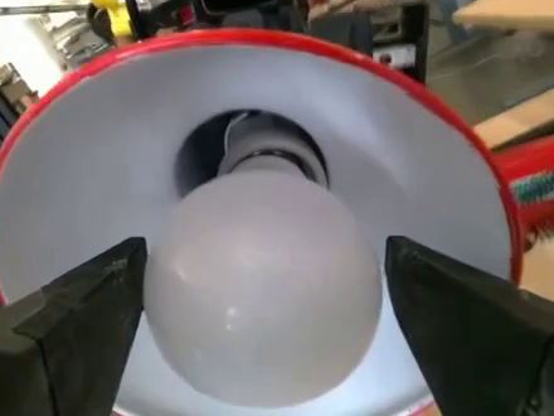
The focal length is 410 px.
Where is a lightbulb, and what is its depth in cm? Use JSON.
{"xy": [262, 293], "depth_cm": 8.7}
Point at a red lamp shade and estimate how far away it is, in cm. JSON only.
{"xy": [81, 151], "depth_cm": 10.5}
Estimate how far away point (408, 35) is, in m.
0.212
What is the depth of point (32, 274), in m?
0.114
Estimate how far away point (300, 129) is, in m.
0.120
